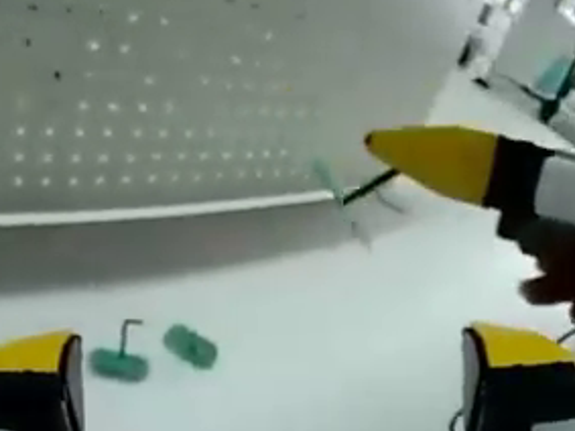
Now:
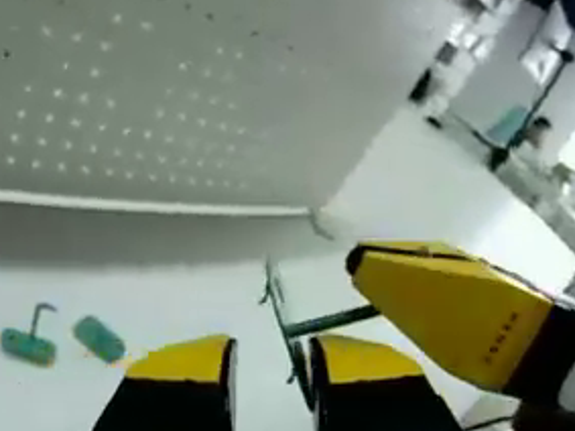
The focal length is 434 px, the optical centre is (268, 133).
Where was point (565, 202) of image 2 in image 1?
out of view
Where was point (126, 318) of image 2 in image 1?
[215, 321]
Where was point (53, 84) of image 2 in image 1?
[107, 97]
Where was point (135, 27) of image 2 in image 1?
[181, 28]
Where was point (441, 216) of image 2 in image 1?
hidden
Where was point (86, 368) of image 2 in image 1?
[181, 377]
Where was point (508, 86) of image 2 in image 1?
[549, 36]
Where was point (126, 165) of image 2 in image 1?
[192, 168]
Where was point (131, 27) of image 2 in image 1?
[177, 29]
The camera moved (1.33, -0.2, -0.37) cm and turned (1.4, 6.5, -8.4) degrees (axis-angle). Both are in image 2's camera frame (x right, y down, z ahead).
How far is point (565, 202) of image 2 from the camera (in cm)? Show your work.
In image 1: out of view, so can't triangulate
Depth by eye ≈ 286.2 cm
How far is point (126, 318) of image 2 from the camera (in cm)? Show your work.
In image 1: (215, 321)
Lens distortion: too large to triangulate
Depth by eye ≈ 33.9 cm
